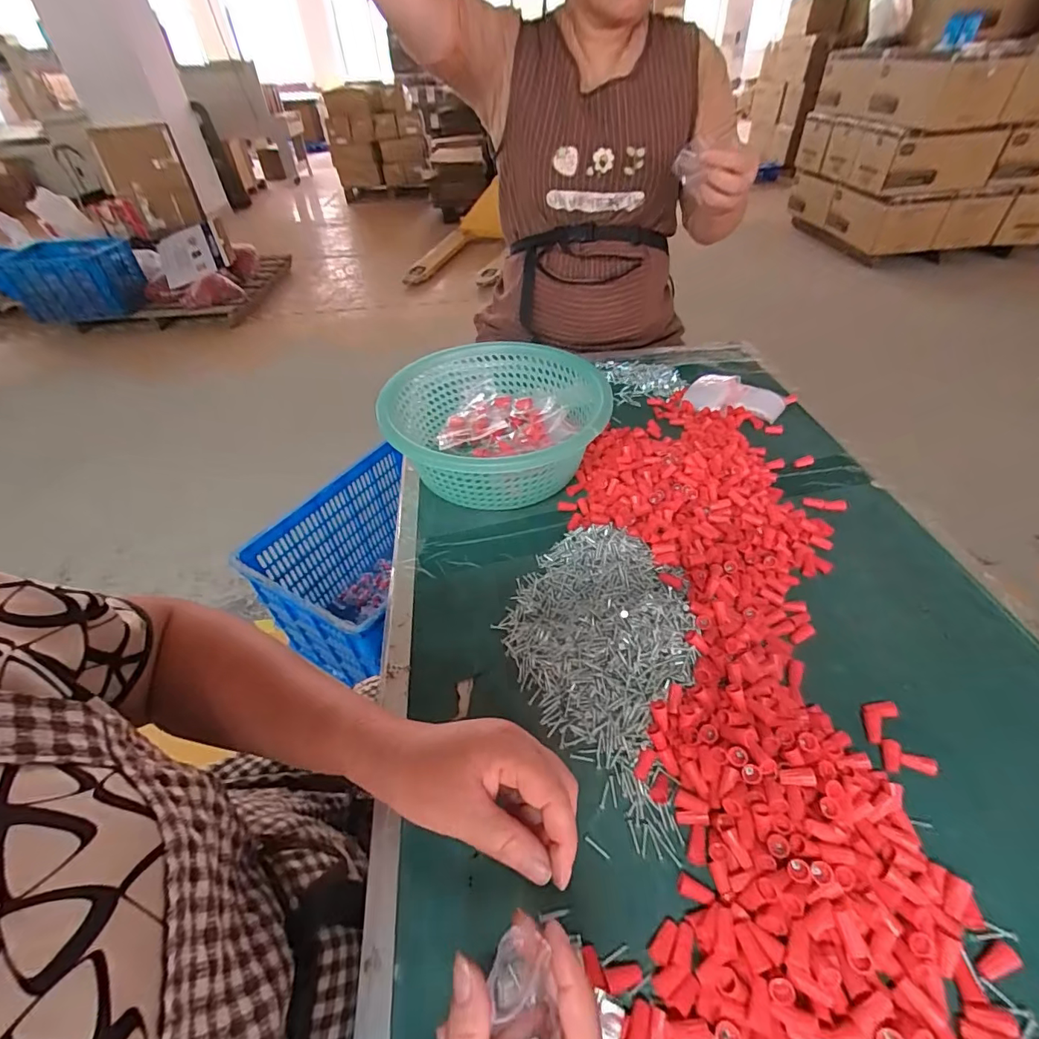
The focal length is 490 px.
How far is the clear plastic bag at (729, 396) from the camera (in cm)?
72.2
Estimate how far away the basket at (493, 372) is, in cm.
61.6
